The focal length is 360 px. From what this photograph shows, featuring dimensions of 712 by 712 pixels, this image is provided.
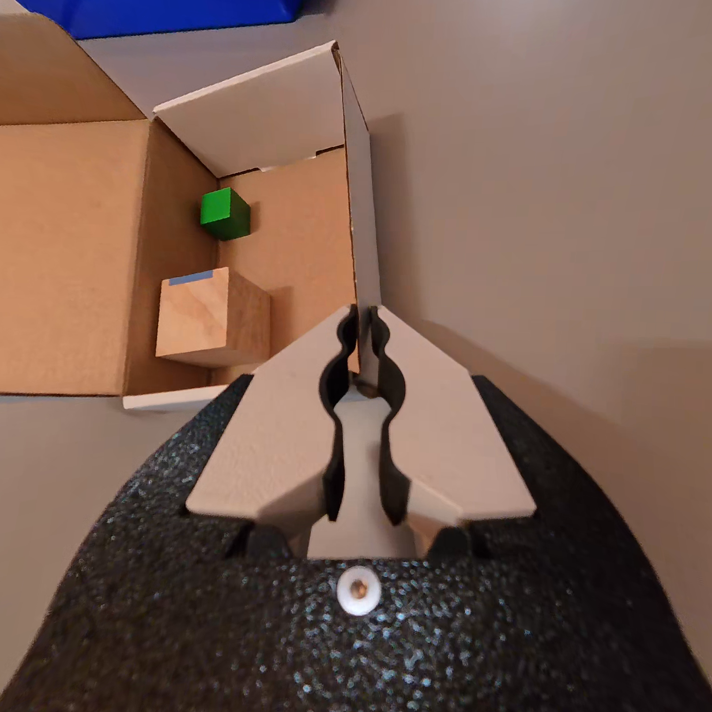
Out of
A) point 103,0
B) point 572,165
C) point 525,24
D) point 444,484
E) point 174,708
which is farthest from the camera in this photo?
point 103,0

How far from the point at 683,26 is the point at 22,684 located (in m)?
0.295

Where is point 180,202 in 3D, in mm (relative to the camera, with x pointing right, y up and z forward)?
(-97, 86, 197)

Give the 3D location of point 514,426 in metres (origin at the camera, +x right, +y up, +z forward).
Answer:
(0.037, -0.016, 0.081)

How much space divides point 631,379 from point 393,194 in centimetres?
14.2

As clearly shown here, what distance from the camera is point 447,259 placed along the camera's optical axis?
175 millimetres

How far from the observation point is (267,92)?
17.4 centimetres

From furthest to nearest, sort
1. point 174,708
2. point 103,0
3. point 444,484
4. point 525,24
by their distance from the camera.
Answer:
point 103,0
point 525,24
point 444,484
point 174,708

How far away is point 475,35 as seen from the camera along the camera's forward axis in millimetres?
194

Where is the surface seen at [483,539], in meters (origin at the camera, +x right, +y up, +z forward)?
(0.022, -0.031, 0.061)

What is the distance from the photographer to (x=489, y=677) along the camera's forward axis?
0.043 metres

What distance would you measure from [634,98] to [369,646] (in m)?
0.232

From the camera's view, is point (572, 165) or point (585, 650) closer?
point (585, 650)

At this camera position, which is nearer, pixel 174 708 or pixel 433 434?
pixel 174 708

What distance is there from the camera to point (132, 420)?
22.1 cm

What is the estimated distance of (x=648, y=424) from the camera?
13.6 centimetres

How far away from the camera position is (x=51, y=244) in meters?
0.169

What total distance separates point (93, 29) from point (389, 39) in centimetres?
28.5

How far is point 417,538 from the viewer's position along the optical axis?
0.154m

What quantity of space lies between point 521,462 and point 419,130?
7.53 inches

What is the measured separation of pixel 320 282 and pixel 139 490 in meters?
0.144

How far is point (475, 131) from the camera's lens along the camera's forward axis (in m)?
0.183
